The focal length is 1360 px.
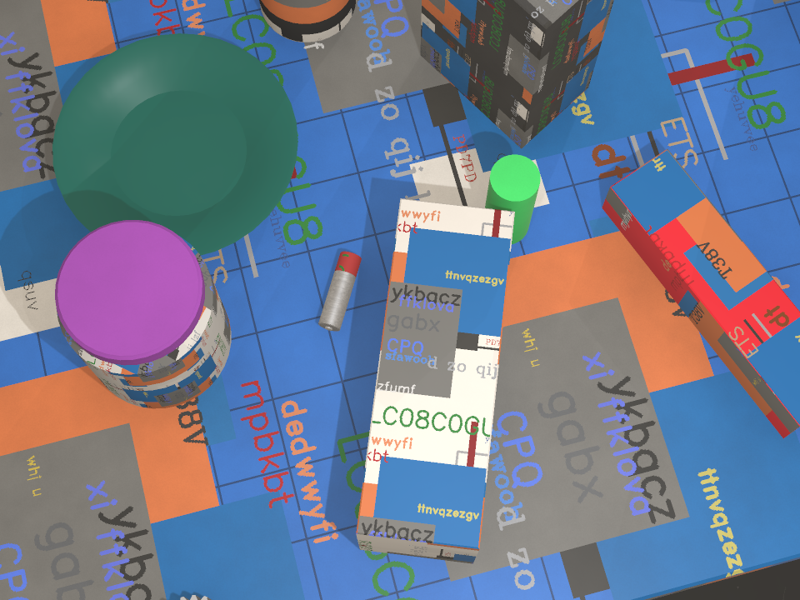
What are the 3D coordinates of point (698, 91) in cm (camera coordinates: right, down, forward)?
(20.2, -14.1, 92.0)

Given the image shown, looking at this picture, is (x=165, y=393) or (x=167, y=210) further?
(x=167, y=210)

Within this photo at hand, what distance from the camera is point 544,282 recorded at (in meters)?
0.880

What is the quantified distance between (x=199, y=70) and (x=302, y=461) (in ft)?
0.895

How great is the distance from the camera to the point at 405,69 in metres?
0.925

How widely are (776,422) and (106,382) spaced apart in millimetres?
410

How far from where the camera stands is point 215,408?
33.67 inches

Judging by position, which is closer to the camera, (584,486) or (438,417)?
(438,417)

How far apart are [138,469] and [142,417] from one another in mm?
33

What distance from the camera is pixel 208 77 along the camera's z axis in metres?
0.913

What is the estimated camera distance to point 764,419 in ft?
2.797

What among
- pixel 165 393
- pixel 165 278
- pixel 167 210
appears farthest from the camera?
pixel 167 210

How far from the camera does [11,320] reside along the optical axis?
34.35 inches

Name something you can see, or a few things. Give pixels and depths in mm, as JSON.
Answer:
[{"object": "box", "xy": [436, 382], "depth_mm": 784}, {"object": "battery", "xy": [340, 291], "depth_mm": 863}]

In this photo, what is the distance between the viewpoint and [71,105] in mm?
898

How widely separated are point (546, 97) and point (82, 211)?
30.5cm

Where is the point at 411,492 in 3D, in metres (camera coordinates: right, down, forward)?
(0.006, 0.108, 0.765)

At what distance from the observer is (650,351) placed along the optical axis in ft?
2.840
